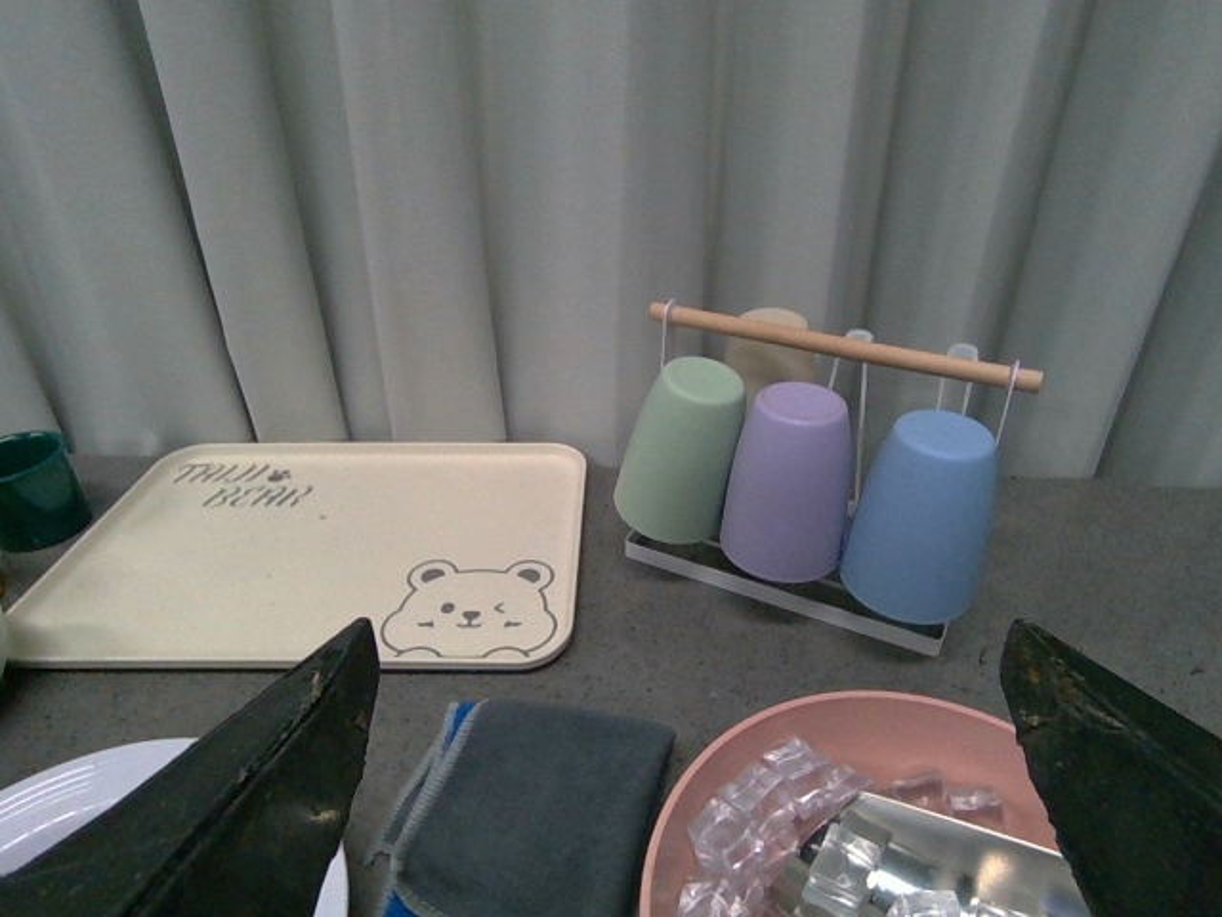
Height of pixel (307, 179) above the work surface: 0.248 m
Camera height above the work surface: 0.355 m
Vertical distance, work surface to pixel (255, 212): 0.231 m
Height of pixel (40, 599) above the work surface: 0.000 m
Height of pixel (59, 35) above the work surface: 0.346 m
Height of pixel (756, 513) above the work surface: 0.099 m
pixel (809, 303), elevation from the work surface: 0.156 m
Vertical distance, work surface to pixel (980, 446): 0.160 m
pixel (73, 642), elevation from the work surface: 0.000 m
